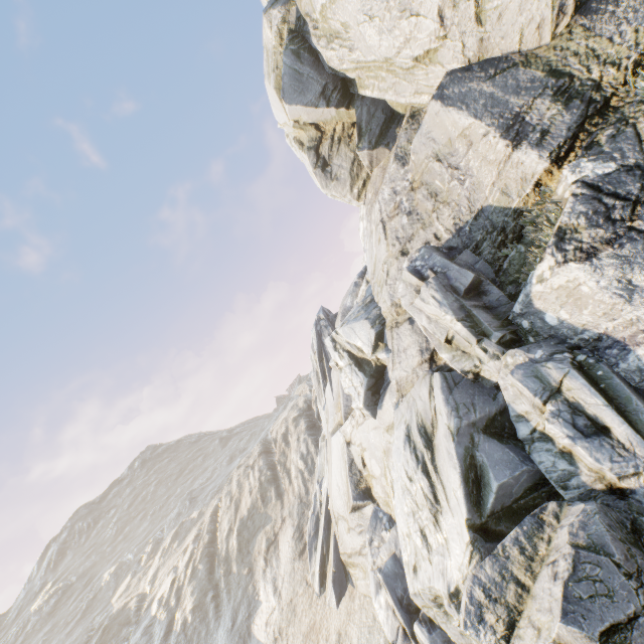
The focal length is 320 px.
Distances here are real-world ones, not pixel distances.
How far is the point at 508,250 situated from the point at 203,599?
1338 inches

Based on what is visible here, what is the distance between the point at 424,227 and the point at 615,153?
221 inches

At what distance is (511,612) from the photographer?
16.6 ft

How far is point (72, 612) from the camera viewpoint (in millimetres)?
50844

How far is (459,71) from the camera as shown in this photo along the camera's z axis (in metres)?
9.74

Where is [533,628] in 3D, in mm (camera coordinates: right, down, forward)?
(2978, 4308, 4527)

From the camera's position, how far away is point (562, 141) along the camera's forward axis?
23.3 ft

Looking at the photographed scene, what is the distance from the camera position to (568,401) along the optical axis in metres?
6.14

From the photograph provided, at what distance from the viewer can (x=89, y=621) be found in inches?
1679

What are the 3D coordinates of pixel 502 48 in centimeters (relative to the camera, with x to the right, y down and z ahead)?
(488, -738, 870)

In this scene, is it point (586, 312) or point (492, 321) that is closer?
point (586, 312)

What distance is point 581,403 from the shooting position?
597 centimetres

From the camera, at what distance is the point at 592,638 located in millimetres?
3621

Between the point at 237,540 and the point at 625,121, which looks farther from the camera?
the point at 237,540

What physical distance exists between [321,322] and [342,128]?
477 inches

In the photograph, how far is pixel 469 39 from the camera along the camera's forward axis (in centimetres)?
910

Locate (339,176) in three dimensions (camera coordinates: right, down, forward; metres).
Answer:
(0.99, -8.14, 18.02)

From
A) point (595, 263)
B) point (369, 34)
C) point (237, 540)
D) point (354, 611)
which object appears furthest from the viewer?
point (237, 540)

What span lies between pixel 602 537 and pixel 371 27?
553 inches

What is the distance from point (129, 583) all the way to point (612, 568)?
197 feet

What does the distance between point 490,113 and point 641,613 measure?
1016 cm

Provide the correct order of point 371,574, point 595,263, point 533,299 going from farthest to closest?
point 371,574 > point 533,299 > point 595,263
